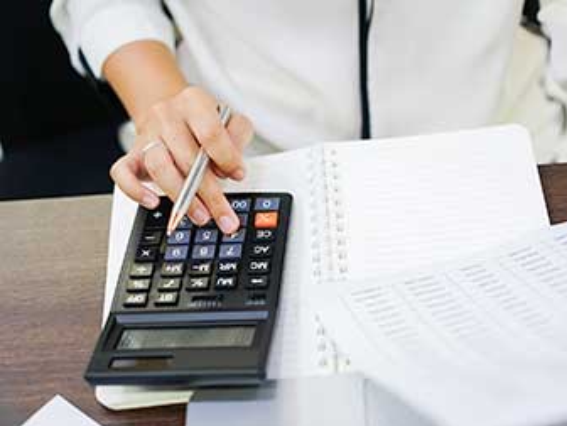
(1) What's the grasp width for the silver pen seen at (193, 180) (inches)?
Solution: That'd be about 0.4 in.
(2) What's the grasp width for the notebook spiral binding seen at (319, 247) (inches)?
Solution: That'd be about 0.6 in.
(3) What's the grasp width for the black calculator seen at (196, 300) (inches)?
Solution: That'd be about 4.6 in.
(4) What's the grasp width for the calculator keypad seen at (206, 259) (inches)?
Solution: That'd be about 4.2 in.
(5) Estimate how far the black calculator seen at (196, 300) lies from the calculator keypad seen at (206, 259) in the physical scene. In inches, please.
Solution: I get 1.4 in.
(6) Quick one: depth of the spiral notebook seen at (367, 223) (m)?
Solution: That's 0.924 m.
